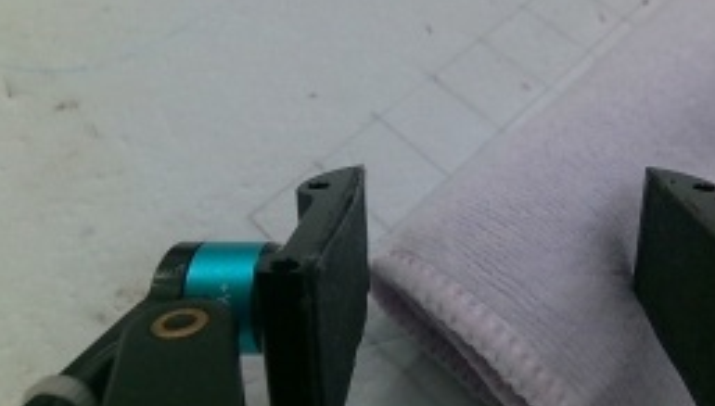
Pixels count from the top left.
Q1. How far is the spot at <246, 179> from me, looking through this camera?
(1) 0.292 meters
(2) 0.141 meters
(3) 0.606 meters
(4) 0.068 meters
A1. (2) 0.141 meters

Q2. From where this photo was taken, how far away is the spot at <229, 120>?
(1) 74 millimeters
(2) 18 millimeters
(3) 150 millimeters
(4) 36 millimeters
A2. (3) 150 millimeters

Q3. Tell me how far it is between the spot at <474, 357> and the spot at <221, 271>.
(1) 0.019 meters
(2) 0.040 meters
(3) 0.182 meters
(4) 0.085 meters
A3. (2) 0.040 meters

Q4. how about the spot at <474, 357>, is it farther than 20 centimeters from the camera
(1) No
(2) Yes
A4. (1) No

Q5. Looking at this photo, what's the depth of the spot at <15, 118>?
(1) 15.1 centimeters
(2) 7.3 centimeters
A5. (1) 15.1 centimeters

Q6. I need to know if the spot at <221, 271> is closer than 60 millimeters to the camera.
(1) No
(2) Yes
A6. (1) No

